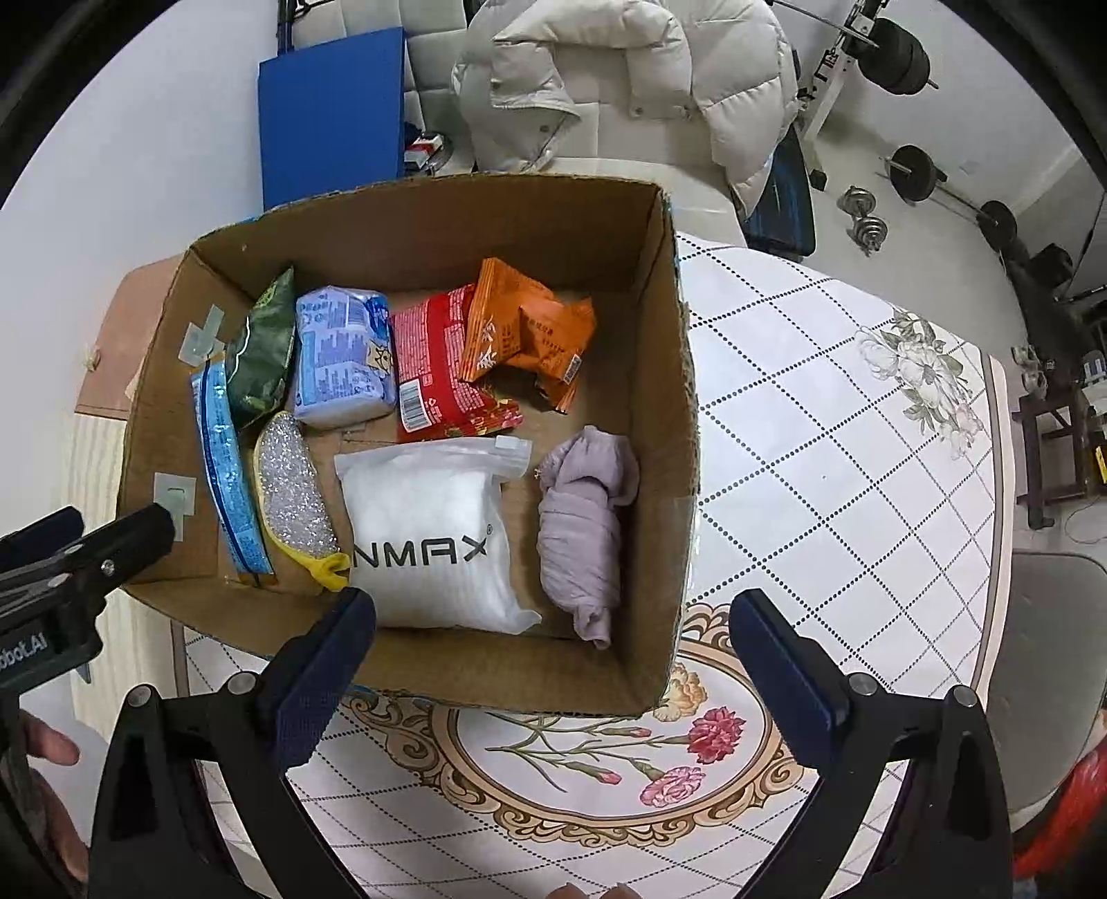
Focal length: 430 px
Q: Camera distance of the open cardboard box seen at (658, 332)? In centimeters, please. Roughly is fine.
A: Close to 20 centimeters.
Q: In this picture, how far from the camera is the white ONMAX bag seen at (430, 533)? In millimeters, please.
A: The depth is 197 millimeters.
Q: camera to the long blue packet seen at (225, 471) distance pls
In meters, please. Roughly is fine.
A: Roughly 0.23 meters from the viewpoint.
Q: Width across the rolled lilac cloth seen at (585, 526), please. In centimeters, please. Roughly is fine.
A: Close to 4 centimeters.
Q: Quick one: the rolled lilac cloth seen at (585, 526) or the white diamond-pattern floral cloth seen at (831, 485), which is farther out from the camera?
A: The white diamond-pattern floral cloth is the more distant one.
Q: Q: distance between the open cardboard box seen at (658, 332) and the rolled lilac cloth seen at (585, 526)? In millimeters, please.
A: Best guess: 105 millimeters.
